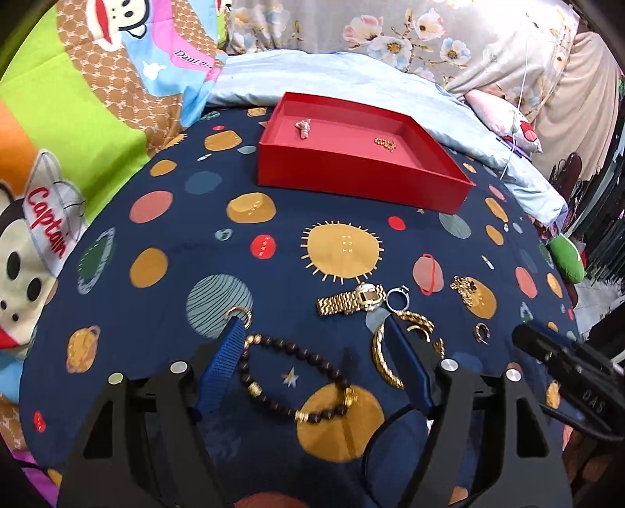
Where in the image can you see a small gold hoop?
(238,315)

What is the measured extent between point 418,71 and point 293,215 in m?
1.249

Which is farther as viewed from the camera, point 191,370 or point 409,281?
point 409,281

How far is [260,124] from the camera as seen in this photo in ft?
1.146

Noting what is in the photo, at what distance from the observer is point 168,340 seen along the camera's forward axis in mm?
130

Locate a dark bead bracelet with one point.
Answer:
(296, 379)

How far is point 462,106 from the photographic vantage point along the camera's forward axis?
0.867 m

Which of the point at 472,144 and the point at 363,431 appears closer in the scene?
the point at 363,431

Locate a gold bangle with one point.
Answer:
[385, 354]

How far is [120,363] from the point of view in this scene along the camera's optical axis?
0.359 feet

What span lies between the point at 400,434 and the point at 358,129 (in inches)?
17.10

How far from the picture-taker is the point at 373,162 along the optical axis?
213 millimetres

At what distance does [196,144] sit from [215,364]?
320mm

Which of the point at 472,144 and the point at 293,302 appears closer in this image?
the point at 293,302

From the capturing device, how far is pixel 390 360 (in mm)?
147

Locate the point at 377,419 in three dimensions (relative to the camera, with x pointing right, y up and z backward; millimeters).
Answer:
(40, -103, -121)

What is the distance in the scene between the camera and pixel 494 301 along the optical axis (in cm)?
19.2

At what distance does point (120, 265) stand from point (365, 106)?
433 millimetres

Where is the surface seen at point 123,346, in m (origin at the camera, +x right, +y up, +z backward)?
(-0.130, -0.064, -0.117)

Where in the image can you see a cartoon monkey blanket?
(77, 117)

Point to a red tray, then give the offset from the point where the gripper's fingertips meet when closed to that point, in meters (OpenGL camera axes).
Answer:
(352, 188), offset (0.041, 0.102, -0.109)

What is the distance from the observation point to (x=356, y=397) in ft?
0.422

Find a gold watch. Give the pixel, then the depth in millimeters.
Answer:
(350, 302), 165 millimeters
